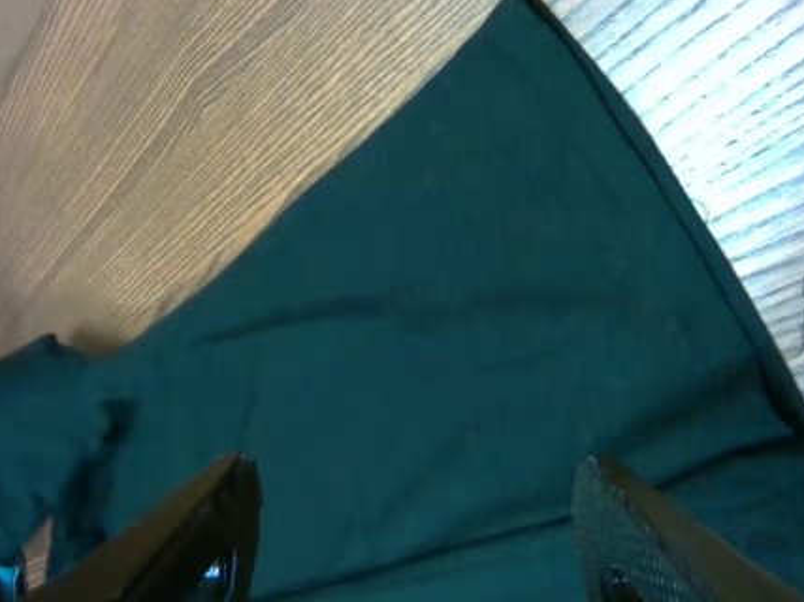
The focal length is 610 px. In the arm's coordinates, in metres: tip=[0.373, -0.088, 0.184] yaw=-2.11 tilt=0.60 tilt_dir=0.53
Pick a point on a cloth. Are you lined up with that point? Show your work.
Cloth: pixel (481, 322)
Where the gripper would land if it went straight down: (651, 285)
Offset right in the image ≈ -0.079 m
Offset up in the image ≈ -0.028 m
Image right, in the arm's axes = (cos(yaw), sin(yaw)) = (cos(-2.11), sin(-2.11)) = (-0.513, -0.858)
Image up, in the arm's axes = (-sin(yaw), cos(yaw)) = (0.858, -0.513)
Move = offset right × image right + offset up × image up = -0.079 × (-0.513, -0.858) + (-0.028) × (0.858, -0.513) = (0.017, 0.082) m
Target = tip + move = (0.373, -0.088) + (0.017, 0.082) = (0.390, -0.006) m
Length of the move = √(0.017² + 0.082²) = 0.084 m
Lined up (within 0.02 m)? 0.084 ≥ 0.02, so no
